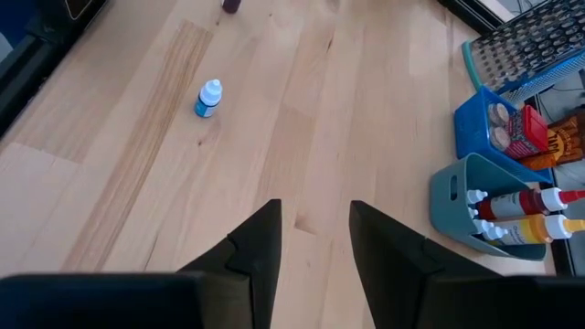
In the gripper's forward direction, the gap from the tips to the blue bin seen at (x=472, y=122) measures 340 millimetres.
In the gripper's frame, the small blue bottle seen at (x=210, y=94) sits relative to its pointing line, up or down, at 21 millimetres up.
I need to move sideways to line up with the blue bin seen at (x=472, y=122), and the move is 260 millimetres to the right.
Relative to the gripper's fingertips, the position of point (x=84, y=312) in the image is lower.
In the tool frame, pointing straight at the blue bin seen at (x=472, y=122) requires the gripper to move down.
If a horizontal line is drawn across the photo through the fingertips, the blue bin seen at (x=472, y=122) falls above it.
